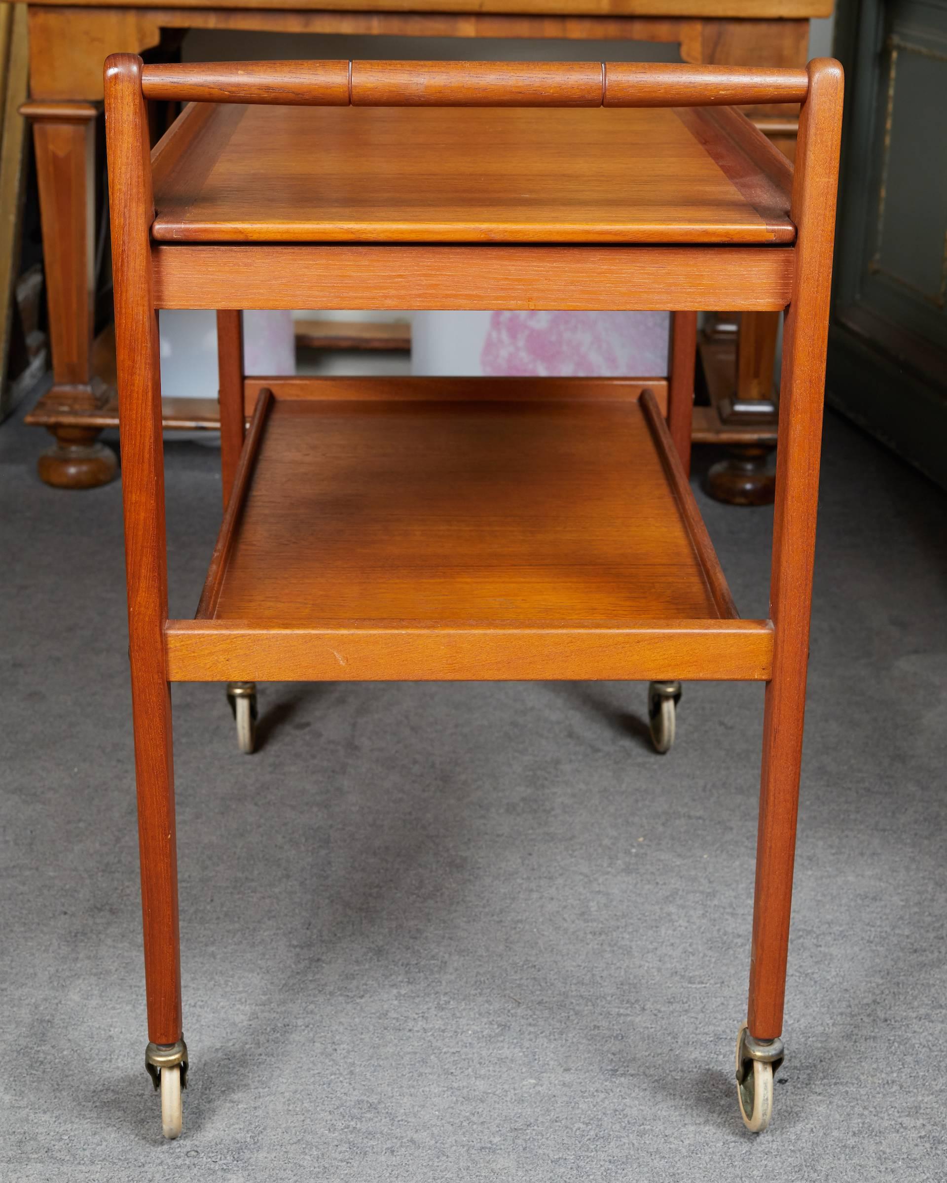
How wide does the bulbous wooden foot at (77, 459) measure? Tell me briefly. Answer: Probably around 0.10 meters.
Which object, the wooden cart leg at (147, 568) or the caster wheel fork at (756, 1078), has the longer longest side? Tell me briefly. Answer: The wooden cart leg.
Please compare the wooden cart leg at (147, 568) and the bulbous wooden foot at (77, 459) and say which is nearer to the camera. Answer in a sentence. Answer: The wooden cart leg is closer.
